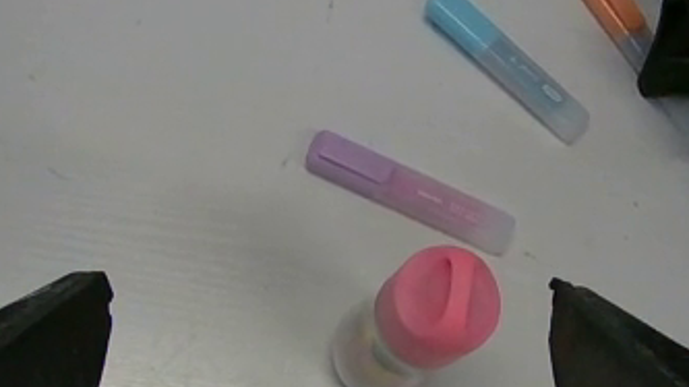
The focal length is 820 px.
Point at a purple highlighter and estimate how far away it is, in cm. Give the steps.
Pixel: (338, 158)
Endpoints: (309, 147), (509, 238)
Size in pixels = √((509 − 309)² + (238 − 147)²) = 220 px
Physical size ≈ 11.9 cm
Depth = focal length × physical size / size in pixels = 820 × 11.9 / 220 = 44.4 cm
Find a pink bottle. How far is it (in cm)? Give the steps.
Pixel: (433, 313)
Endpoints: (386, 282), (443, 366)
Size in pixels = √((443 − 386)² + (366 − 282)²) = 102 px
Physical size ≈ 3.7 cm
Depth = focal length × physical size / size in pixels = 820 × 3.7 / 102 = 29.7 cm
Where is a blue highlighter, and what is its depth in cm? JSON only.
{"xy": [452, 13], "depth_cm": 47.5}
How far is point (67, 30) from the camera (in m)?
0.44
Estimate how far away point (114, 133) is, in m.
0.42
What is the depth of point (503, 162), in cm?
46.5
